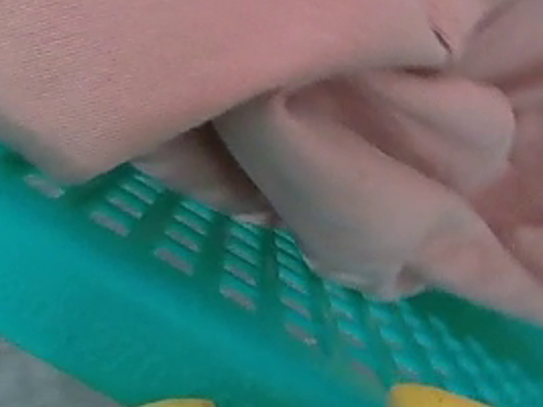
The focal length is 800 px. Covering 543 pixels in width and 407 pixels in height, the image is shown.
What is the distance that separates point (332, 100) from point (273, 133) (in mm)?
13

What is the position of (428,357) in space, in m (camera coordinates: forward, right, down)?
(0.153, 0.030, 0.029)

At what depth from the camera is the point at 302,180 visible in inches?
5.06

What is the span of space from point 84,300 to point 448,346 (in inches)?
3.90

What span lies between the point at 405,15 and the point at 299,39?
0.056ft

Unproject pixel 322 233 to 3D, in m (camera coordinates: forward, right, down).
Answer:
(0.137, 0.009, 0.005)

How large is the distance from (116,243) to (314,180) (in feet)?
0.128

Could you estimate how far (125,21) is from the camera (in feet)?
0.323

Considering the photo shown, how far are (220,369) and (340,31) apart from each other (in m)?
0.047

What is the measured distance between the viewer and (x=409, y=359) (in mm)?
141

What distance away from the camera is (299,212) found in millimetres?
134

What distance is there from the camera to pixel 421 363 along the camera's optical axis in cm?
14.5

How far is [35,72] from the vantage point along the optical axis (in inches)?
3.82

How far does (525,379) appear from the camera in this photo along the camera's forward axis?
0.189m

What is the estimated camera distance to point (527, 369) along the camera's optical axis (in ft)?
0.646

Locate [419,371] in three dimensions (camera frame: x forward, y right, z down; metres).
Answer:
(0.139, 0.026, 0.029)

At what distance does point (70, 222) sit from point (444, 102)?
67 millimetres

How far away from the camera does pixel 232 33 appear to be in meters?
0.103
